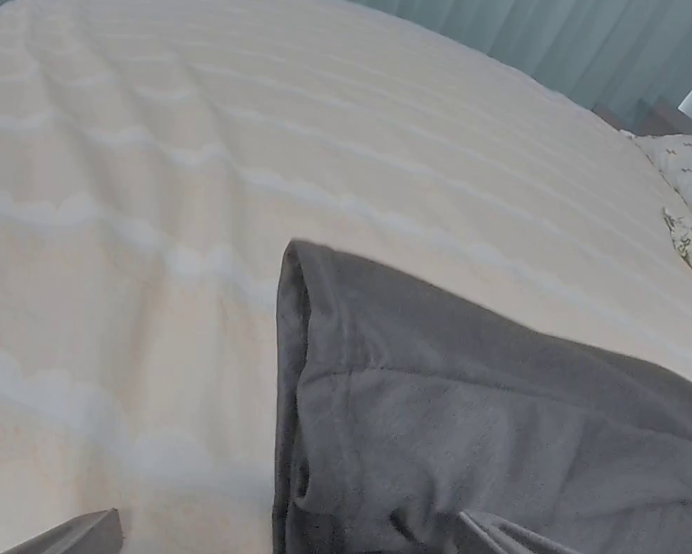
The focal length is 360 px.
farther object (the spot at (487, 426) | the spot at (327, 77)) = The spot at (327, 77).
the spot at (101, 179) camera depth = 151 mm.
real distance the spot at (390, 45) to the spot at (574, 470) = 667 mm.
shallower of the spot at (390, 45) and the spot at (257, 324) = The spot at (257, 324).
